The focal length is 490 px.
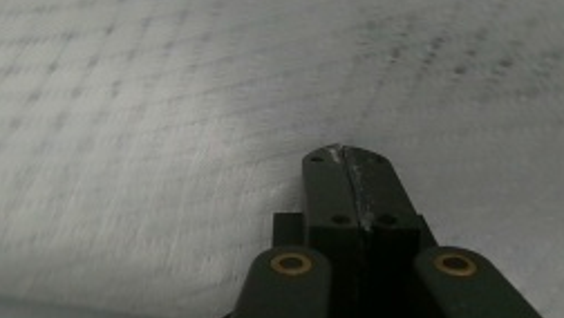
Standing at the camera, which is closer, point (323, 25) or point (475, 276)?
point (475, 276)

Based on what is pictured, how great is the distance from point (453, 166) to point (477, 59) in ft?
0.101

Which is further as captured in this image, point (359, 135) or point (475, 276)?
point (359, 135)

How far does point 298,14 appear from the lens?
0.440 ft

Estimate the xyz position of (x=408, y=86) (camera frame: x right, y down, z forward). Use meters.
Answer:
(0.034, -0.019, 0.131)

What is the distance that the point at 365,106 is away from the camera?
0.423ft

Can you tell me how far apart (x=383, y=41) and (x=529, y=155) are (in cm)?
5.4

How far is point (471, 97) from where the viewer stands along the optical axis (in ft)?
0.442

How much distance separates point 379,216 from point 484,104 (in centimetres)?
6.7

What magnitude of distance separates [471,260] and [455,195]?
2.51 inches

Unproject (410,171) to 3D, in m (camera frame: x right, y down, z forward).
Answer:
(0.036, 0.003, 0.134)

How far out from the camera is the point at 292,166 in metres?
0.122

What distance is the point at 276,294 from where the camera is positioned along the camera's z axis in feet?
0.228

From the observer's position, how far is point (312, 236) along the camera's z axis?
0.280 ft

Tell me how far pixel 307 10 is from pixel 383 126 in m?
0.038

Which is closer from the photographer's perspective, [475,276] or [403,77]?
[475,276]

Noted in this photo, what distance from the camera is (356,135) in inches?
5.14

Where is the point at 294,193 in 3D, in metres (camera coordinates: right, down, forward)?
(0.003, 0.009, 0.121)

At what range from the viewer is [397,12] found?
140mm

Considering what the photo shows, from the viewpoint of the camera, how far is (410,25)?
0.134 metres
